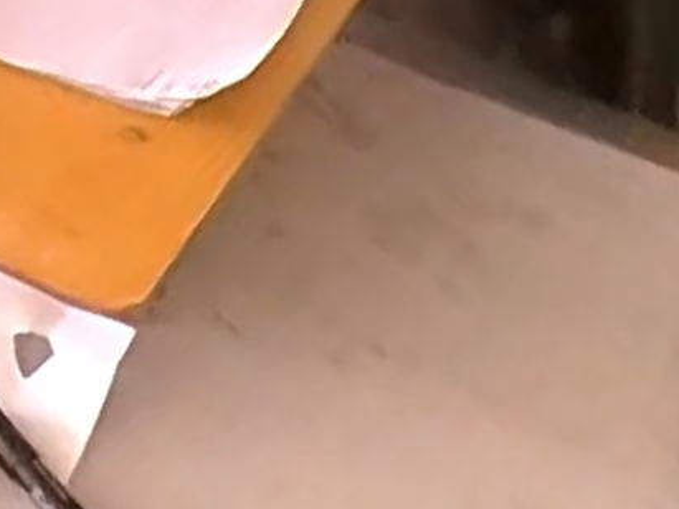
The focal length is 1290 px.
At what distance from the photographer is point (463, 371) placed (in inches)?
22.14

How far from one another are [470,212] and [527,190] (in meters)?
0.028

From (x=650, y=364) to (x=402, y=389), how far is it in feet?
0.334

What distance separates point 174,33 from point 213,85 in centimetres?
3.4

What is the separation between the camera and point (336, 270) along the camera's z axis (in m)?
0.583

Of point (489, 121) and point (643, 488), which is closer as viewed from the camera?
point (643, 488)

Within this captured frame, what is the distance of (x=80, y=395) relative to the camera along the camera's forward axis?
54.0 cm

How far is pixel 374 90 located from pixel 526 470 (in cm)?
20.2

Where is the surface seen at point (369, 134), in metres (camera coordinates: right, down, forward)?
(0.014, -0.057, 0.620)

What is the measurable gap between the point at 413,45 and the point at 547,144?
0.741ft

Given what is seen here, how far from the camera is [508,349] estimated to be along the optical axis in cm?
56.7

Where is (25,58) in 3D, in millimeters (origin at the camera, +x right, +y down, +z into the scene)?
(-124, -77, 496)

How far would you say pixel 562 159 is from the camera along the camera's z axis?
2.017 ft

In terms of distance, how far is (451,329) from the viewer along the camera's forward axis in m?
0.573

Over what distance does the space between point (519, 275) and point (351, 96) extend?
0.121 metres

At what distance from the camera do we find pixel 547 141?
24.50 inches

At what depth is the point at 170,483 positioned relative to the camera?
20.63 inches

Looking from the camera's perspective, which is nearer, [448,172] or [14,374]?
[14,374]

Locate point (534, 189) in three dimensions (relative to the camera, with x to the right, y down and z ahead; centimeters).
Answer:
(8.8, -3.1, 60.7)

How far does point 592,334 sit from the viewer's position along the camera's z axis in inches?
22.40
